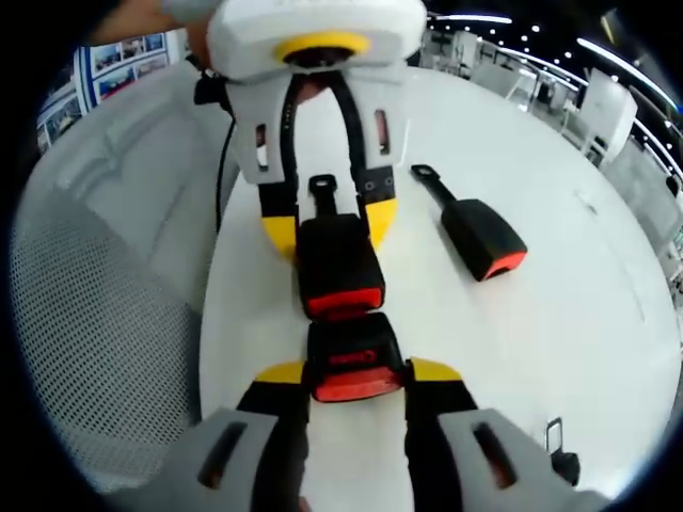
Which has the lower depth value, point 437,134 or point 254,282? Answer: point 254,282
Check which of point 478,246 and point 342,422 is farther from the camera. Answer: point 478,246
From this vantage point, how far off is point 362,229? Answer: 0.154 m
How much distance separates the camera from point 266,118? Answer: 0.090 m
What's the camera depth reading for point 399,314? Answer: 0.147 m
